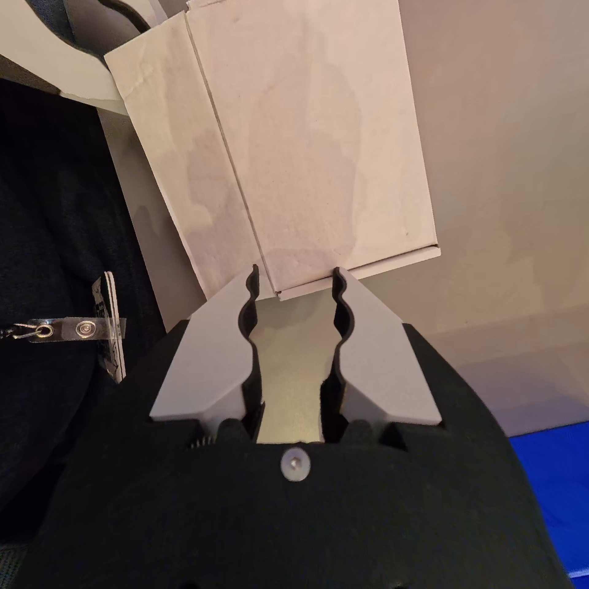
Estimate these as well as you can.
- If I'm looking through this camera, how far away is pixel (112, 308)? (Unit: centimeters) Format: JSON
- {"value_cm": 14.9}
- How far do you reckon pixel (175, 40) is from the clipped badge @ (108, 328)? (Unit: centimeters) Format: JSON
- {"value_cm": 16.0}
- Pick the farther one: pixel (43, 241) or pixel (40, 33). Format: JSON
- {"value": "pixel (43, 241)"}
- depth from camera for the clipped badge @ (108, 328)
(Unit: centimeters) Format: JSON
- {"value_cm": 14.7}
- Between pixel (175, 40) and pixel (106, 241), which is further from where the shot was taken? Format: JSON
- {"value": "pixel (106, 241)"}
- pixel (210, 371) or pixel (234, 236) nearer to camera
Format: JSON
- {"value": "pixel (210, 371)"}
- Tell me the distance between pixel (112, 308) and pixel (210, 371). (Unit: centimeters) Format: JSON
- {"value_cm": 11.4}
